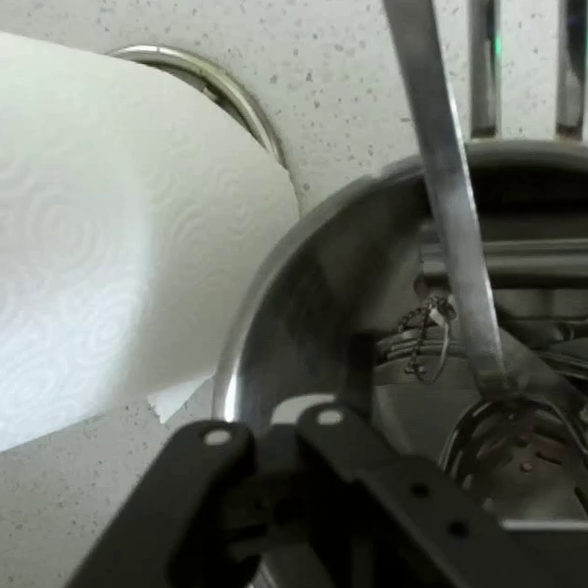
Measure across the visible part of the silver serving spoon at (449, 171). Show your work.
Actual span ≈ 1.0 cm
Edges: (424, 177), (467, 167)
Span in pixels = √((467 - 424)² + (177 - 167)²) = 44 px
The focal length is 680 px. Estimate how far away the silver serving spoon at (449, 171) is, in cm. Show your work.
Distance = focal length · actual span / span in pixels = 680 · 1.0 / 44 = 15.5 cm
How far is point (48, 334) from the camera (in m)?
0.182
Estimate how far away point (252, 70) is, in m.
0.290
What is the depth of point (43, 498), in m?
0.374
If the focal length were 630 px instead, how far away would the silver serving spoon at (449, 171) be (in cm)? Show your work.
Distance = focal length · actual span / span in pixels = 630 · 1.0 / 44 = 14.3 cm
